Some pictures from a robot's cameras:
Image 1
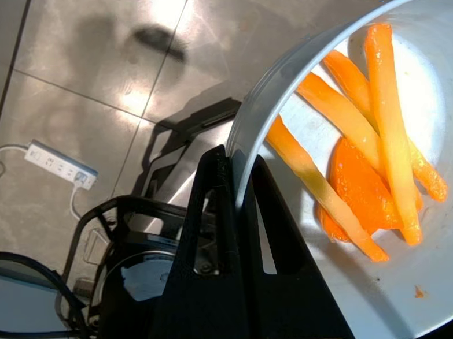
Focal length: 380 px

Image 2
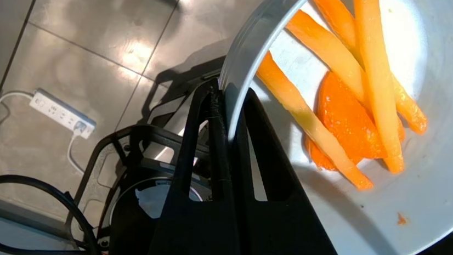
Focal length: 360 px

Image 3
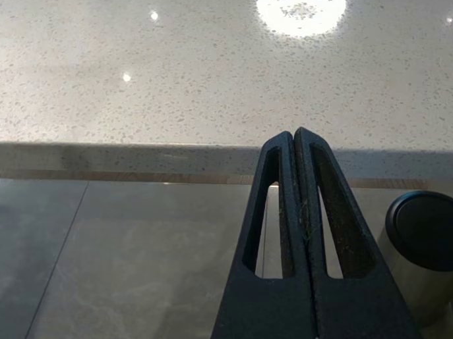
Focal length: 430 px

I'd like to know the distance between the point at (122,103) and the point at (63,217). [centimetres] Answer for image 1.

Roughly 42.4 centimetres.

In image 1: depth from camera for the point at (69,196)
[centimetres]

115.9 centimetres from the camera.

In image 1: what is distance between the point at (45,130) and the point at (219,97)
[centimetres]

About 51.7 centimetres apart.

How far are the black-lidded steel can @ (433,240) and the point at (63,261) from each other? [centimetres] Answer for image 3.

Approximately 98.2 centimetres.

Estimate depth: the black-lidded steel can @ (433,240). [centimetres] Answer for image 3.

Close to 86.2 centimetres.

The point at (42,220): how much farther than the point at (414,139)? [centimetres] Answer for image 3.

Looks like 99.9 centimetres.

